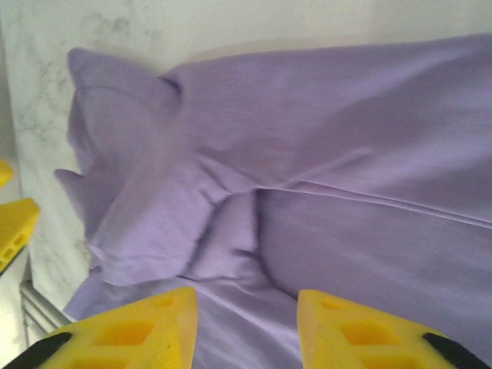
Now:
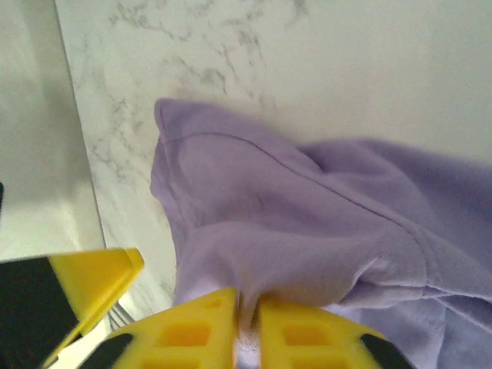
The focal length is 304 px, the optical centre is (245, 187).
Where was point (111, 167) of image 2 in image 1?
[36, 133]
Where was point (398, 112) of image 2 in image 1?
[234, 24]
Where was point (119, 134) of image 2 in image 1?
[45, 97]
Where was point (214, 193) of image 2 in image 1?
[115, 119]
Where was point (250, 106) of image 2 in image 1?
[147, 43]
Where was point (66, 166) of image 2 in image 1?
out of view
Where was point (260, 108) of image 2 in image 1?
[153, 43]
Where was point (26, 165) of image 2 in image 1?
out of view
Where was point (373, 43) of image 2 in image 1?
out of view
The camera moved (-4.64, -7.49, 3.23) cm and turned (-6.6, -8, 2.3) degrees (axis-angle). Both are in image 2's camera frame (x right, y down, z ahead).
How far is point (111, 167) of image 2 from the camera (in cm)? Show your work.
Match in image 1: (36, 133)
Lens distortion: small
Corrected for the turn = (36, 133) rotated by (6.6, 8, -2.3) degrees = (87, 109)
Parallax in y = 109 - 167 = -58 px
Pixels from centre = 109 - 187 = -78 px
Depth = (focal length * move down - pixels from centre * move ahead) / parallax = (304 * (-7.49) - (-78) * 3.23) / (-58) = (-2276.96 - (-251.94)) / (-58) = -2025.02 / (-58) = 34.9 cm
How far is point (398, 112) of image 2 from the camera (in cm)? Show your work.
Match in image 1: (234, 24)
Lens distortion: small
Corrected for the turn = (234, 24) rotated by (6.6, 8, -2.3) degrees = (270, -25)
Parallax in y = -25 - 112 = -137 px
Pixels from centre = -25 - 187 = -212 px
Depth = (focal length * move down - pixels from centre * move ahead) / parallax = (304 * (-7.49) - (-212) * 3.23) / (-137) = (-2276.96 - (-684.76)) / (-137) = -1592.2 / (-137) = 11.6 cm
